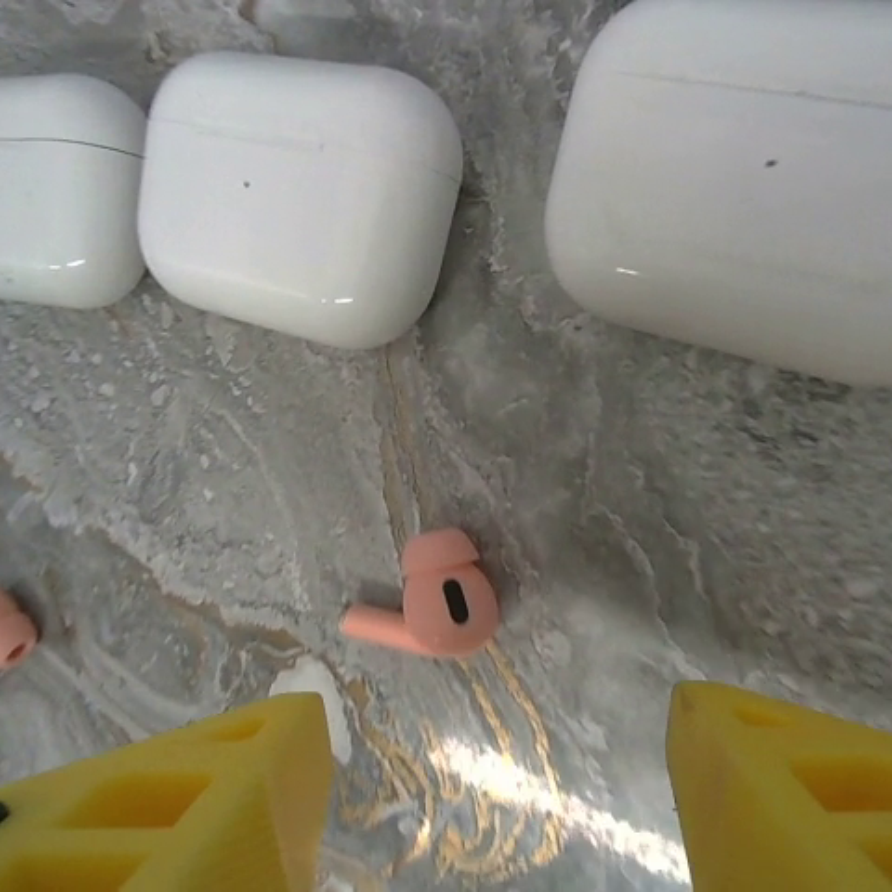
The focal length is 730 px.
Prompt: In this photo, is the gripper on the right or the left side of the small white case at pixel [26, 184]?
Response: right

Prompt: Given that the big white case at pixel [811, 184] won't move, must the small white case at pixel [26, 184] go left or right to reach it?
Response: right

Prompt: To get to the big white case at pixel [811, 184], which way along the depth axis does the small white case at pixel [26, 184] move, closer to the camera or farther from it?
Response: closer

